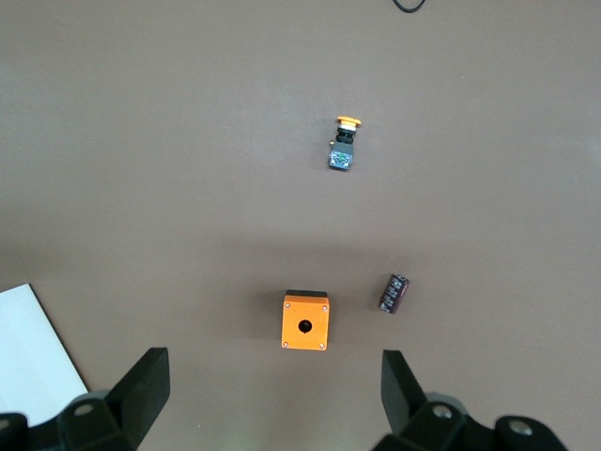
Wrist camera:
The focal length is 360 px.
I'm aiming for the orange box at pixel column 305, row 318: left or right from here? Looks like right.
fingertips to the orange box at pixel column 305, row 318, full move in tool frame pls Shift 1.9 cm right, 13.1 cm down and 39.3 cm forward.
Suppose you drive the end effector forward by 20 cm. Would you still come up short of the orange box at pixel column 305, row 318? yes
